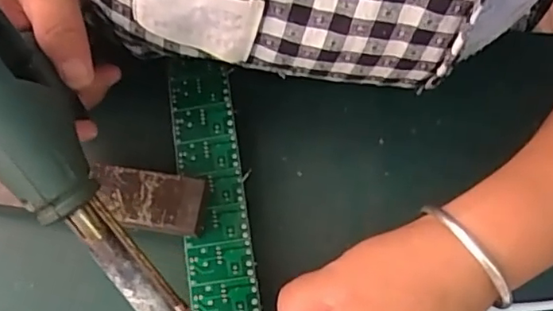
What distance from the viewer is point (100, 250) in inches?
9.13

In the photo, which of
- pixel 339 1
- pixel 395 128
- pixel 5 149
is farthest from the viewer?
pixel 395 128

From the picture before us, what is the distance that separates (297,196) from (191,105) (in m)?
0.082

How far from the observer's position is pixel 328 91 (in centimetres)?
34.5

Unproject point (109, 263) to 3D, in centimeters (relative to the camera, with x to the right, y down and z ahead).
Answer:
(-7.0, 4.5, 23.3)

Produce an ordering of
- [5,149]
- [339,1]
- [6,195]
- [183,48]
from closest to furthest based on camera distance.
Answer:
[5,149] → [339,1] → [183,48] → [6,195]

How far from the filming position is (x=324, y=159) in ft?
1.099

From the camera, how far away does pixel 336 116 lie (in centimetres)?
34.2

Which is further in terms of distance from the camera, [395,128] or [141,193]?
[395,128]

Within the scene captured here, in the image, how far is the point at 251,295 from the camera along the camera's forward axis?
11.48 inches

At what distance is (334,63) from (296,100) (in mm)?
81

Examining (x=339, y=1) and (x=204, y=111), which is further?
(x=204, y=111)

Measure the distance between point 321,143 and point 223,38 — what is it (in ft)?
0.339

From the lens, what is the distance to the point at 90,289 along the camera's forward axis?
0.307 metres

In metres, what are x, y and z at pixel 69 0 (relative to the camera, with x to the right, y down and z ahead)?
(-0.097, -0.073, 0.266)

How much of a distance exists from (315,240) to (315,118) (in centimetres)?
7.5

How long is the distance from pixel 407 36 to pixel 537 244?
109 mm

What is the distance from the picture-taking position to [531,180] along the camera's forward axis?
0.836 feet

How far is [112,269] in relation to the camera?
0.233 meters

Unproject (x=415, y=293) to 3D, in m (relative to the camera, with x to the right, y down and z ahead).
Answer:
(0.060, 0.060, 0.240)

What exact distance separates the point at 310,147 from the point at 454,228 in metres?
0.109

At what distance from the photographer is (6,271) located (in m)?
0.310

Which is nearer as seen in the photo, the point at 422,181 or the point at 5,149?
the point at 5,149
